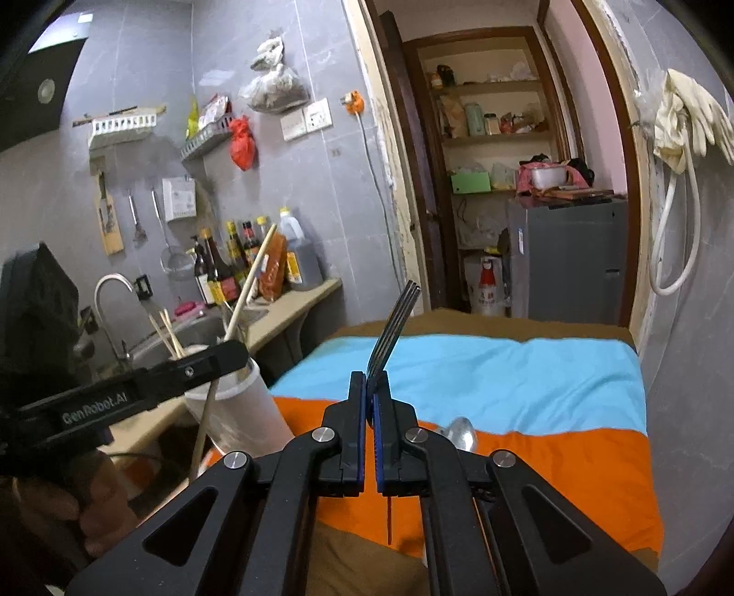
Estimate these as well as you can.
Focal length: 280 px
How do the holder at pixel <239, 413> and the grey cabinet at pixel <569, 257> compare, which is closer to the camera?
holder
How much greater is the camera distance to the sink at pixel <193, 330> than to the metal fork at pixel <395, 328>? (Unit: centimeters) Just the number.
69.8
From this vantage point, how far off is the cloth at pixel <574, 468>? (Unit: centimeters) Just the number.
18.0
